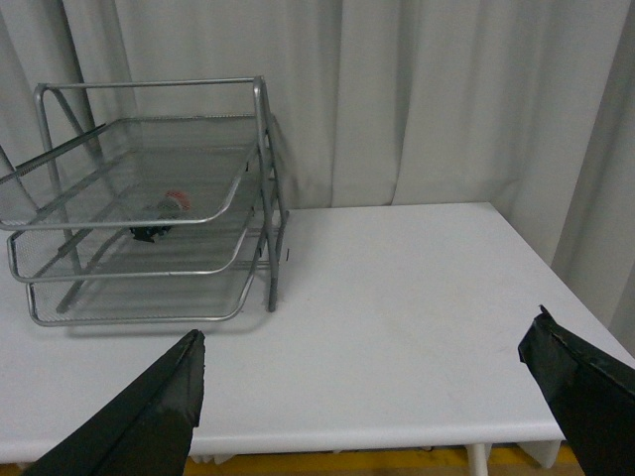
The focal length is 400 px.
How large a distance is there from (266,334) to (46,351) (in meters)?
0.26

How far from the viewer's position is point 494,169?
2.354ft

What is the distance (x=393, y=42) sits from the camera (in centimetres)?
59.7

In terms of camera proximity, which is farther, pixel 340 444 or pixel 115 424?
pixel 340 444

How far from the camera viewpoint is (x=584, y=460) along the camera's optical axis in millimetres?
82

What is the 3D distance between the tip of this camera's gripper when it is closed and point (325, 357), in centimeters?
36.0

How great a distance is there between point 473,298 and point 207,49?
0.53m

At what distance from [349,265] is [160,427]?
0.53 meters

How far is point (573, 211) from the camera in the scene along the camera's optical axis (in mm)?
725

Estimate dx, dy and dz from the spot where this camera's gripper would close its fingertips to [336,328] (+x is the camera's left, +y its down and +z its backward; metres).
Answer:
(-0.015, 0.083, -0.384)

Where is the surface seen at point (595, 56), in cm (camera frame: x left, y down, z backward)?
(-39.4, -26.5, -55.5)

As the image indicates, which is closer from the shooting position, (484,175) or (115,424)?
(115,424)

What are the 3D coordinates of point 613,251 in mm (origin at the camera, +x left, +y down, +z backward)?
(-526, 15, -695)

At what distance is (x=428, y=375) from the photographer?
1.373 ft

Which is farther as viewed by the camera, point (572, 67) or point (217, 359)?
point (572, 67)

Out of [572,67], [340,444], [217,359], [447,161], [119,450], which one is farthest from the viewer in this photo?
[447,161]

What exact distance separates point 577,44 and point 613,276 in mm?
409

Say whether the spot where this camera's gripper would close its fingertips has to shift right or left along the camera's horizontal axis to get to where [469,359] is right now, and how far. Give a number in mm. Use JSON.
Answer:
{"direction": "right", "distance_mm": 160}

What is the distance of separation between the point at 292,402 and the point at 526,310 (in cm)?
31.9

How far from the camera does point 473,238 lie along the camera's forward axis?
25.65 inches

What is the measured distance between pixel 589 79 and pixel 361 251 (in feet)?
1.37

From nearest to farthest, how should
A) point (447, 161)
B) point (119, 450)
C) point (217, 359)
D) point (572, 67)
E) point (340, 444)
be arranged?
point (119, 450), point (340, 444), point (217, 359), point (572, 67), point (447, 161)

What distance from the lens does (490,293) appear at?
0.53 metres

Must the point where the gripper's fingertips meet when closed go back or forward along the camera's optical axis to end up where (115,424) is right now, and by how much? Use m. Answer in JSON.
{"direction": "back", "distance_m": 0.033}

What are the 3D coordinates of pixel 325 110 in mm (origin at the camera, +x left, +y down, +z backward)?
(-13, -221, -659)

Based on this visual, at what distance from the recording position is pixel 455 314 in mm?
499

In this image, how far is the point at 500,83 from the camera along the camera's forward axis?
24.76 inches
